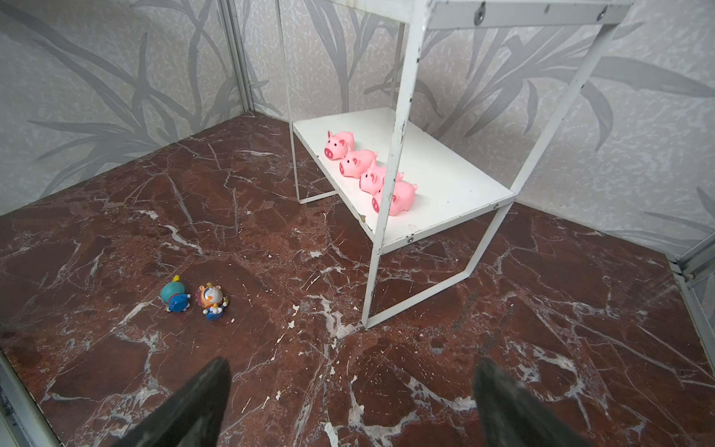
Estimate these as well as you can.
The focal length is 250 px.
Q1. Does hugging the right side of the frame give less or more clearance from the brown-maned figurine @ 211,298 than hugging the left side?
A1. more

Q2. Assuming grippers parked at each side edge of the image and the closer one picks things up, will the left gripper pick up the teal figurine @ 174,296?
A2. yes

